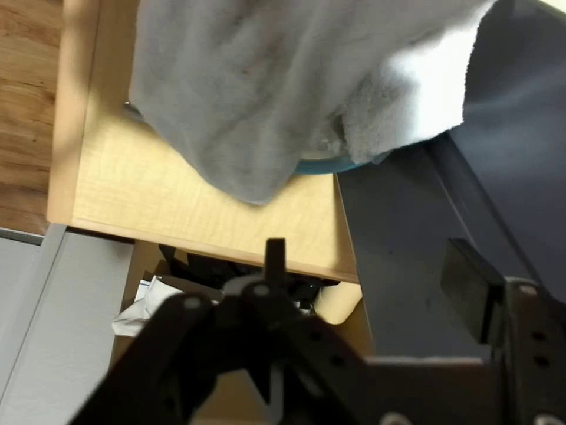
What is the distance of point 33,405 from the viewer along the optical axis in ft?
3.544

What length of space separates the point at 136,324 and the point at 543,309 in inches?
40.63

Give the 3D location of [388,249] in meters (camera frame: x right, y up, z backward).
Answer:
(0.072, -0.025, -0.294)

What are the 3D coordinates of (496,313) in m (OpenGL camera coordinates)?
(0.062, -0.029, -0.125)

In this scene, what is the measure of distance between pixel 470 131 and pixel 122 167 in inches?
12.01

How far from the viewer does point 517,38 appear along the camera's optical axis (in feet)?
0.844

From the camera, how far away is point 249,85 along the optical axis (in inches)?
10.01

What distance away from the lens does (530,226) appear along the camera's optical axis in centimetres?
20.8

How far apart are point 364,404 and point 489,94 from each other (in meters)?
0.242

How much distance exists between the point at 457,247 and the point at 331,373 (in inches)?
3.52

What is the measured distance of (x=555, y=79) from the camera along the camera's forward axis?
0.742 ft

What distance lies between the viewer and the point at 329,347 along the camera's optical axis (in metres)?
0.091

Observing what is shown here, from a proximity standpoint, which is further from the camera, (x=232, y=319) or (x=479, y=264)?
(x=479, y=264)

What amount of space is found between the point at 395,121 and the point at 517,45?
0.297 feet

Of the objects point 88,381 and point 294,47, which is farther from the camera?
point 88,381

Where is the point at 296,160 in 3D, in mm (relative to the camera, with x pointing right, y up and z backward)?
(9, 33, -278)

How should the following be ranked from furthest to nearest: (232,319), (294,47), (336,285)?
(336,285) → (294,47) → (232,319)

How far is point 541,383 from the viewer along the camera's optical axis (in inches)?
3.09

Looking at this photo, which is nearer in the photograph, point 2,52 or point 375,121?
point 375,121

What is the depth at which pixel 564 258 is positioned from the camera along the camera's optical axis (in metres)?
0.189

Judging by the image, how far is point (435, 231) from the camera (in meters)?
0.260

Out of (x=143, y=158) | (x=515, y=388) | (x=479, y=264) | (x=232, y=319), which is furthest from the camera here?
(x=143, y=158)

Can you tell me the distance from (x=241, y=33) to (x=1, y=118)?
1353 mm
